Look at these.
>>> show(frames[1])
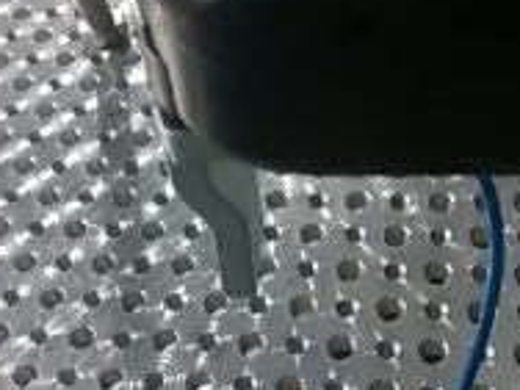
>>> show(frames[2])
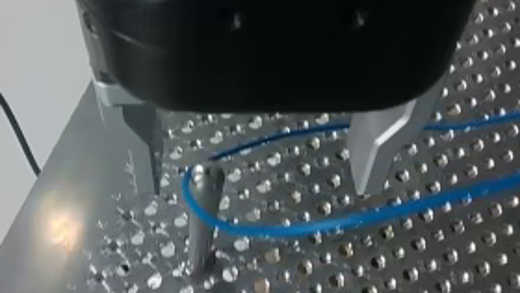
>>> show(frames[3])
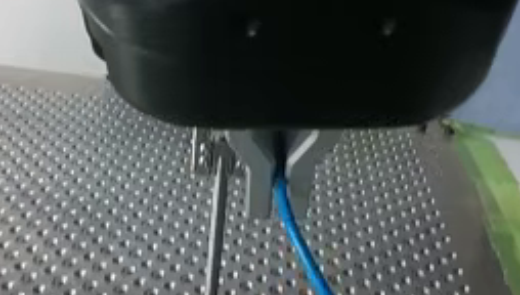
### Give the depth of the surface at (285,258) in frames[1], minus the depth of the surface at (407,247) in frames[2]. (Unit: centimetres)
-7.4 centimetres

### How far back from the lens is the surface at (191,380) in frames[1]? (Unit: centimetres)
25.9 centimetres

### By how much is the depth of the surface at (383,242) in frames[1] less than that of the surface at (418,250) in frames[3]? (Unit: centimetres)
19.9 centimetres

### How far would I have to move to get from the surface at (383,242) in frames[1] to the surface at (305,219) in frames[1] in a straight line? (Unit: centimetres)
2.8 centimetres

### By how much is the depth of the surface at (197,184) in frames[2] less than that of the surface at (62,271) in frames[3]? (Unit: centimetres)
21.0 centimetres

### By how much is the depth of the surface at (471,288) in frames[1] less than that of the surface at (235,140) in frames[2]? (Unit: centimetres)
10.9 centimetres

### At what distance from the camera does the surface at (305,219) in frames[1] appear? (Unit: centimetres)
28.6 centimetres

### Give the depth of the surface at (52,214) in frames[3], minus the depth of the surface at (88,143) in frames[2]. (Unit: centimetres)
11.0 centimetres

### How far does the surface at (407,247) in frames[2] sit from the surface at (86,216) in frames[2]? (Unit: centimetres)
19.7 centimetres

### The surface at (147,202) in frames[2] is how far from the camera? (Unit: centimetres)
34.2 centimetres

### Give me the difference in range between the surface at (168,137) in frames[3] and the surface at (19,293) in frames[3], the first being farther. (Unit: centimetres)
22.6 centimetres

